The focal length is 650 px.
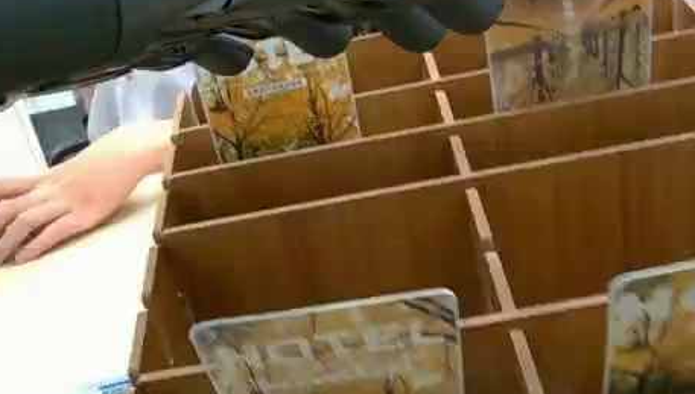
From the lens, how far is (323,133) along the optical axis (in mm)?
239

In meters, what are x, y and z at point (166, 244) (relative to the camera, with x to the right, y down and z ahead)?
(-0.058, 0.015, 0.205)

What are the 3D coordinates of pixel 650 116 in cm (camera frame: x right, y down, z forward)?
(9.9, -2.6, 21.5)

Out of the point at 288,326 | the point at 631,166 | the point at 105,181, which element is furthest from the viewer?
the point at 105,181

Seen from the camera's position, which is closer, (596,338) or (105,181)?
(596,338)

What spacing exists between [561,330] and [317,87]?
0.119 m

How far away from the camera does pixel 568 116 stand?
0.215 meters

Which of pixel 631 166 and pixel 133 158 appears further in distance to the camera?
pixel 133 158

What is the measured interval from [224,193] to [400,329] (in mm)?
108

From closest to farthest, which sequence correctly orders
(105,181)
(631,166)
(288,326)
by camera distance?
(288,326) → (631,166) → (105,181)

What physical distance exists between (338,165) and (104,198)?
38.2 cm

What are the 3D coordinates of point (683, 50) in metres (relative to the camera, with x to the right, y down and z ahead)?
(0.118, -0.051, 0.232)

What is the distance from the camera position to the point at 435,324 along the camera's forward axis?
0.132 m

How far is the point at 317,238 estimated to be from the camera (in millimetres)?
205

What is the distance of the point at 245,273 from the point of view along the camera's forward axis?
0.209 meters

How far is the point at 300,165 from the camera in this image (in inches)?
8.66

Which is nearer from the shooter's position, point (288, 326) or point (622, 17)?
point (288, 326)

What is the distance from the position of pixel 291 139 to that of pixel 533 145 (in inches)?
3.35

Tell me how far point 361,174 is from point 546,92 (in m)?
0.070

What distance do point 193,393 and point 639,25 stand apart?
18.0 centimetres

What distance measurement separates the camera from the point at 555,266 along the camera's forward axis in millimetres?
210

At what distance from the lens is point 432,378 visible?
14.4cm

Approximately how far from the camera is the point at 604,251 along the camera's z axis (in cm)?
20.8
